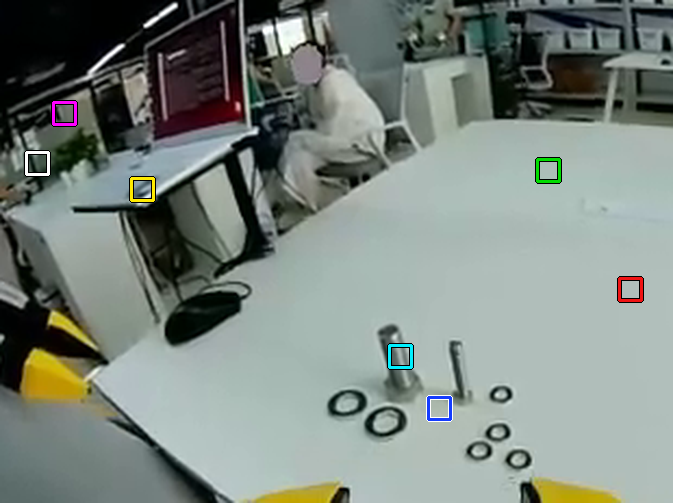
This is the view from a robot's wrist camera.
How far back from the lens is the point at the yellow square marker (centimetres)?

68.6 cm

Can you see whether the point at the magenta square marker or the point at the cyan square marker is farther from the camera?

the point at the magenta square marker

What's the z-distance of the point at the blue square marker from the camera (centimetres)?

35.7 cm

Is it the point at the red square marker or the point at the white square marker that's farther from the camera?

the point at the white square marker

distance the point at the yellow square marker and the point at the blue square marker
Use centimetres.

56.5 cm

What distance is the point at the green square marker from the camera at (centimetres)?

79.6 cm

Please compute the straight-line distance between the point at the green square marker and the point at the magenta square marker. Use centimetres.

484.1 cm

